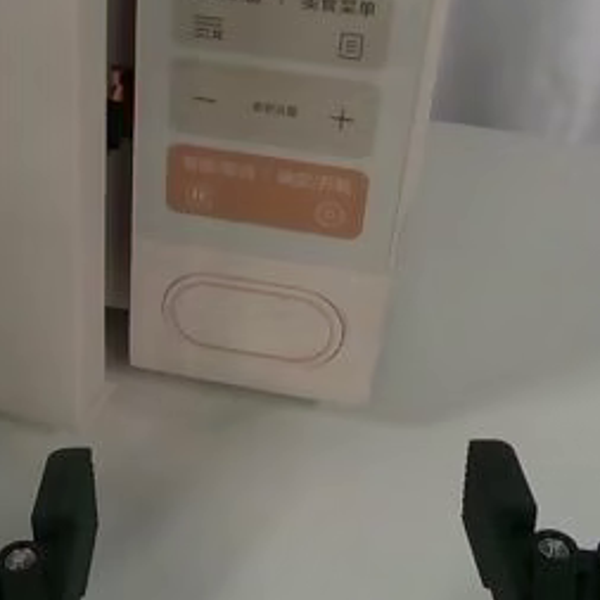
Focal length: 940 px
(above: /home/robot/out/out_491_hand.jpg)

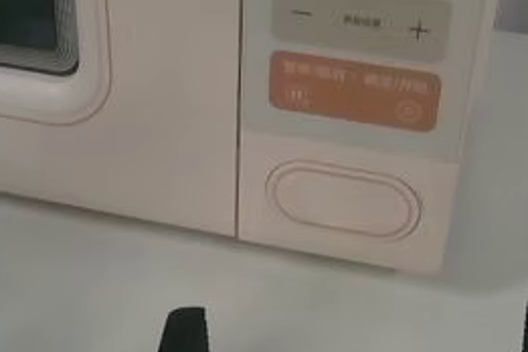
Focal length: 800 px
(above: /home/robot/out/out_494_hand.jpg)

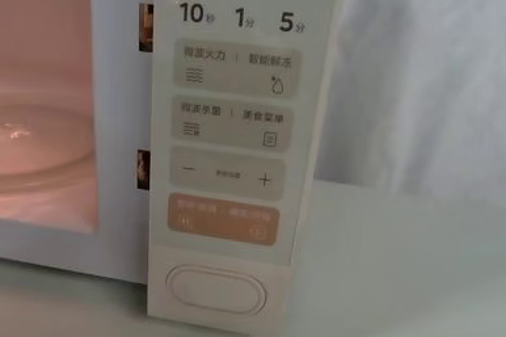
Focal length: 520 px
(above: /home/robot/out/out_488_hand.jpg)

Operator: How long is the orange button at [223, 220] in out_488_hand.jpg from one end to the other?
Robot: about 5.9 centimetres
